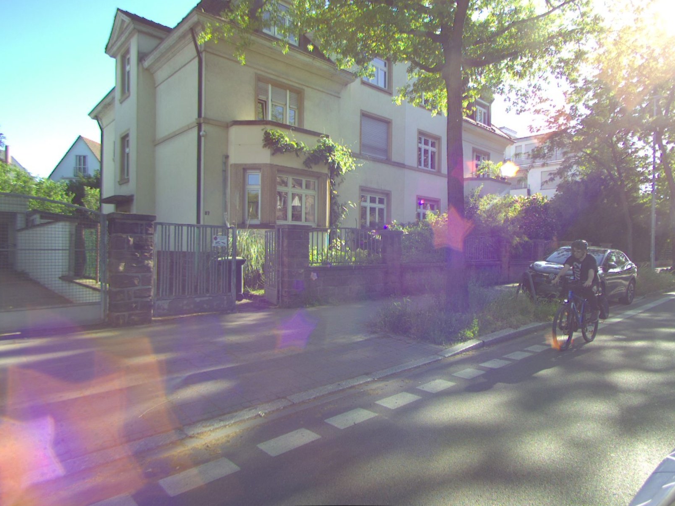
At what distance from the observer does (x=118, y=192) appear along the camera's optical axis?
691 inches

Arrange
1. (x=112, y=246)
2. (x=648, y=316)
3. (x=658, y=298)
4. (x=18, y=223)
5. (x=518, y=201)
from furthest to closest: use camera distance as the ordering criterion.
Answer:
(x=518, y=201), (x=18, y=223), (x=658, y=298), (x=648, y=316), (x=112, y=246)

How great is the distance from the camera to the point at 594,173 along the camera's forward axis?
27.6 meters

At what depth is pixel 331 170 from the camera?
1641 centimetres

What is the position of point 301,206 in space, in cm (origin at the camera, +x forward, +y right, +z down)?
(1807, -153, -193)

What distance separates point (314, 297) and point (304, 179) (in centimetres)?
727

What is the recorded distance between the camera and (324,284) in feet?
32.6

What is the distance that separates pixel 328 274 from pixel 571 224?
22943 mm

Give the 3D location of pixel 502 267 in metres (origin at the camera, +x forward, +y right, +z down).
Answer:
(15.83, 6.26, 0.52)

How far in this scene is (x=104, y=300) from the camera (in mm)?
7494

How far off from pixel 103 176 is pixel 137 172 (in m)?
7.80

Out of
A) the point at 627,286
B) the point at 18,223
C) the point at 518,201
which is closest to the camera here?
the point at 627,286

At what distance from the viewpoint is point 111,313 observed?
7044mm

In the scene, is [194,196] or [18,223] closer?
[194,196]

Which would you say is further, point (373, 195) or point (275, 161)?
point (373, 195)

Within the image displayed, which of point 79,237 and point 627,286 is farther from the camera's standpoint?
point 627,286

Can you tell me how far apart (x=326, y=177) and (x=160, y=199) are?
6441 millimetres

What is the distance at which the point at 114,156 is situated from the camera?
1796cm

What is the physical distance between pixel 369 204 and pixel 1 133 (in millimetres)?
41242

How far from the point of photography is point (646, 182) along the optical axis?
1214 inches

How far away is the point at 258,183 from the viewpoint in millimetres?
13520

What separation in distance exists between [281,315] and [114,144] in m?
14.1

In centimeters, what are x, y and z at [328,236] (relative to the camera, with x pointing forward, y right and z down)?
(1536, -35, -60)
